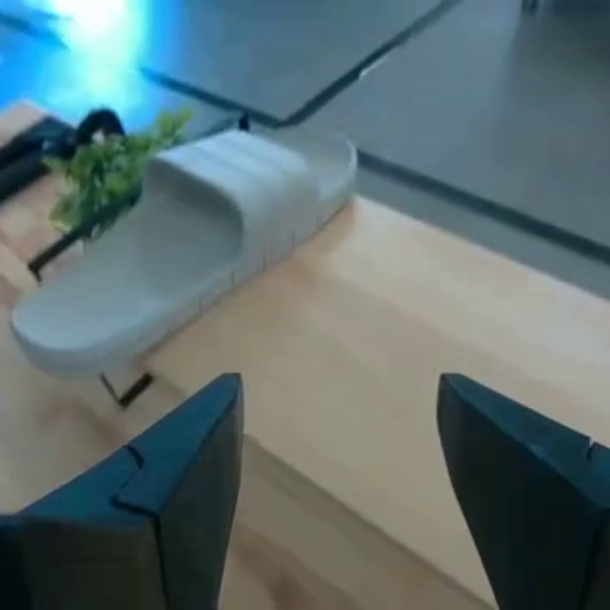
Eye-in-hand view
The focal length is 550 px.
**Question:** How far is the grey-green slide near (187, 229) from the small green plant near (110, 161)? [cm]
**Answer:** 15.9

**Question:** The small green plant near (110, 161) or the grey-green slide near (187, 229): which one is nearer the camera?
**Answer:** grey-green slide

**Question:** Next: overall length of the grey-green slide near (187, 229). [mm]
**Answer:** 245

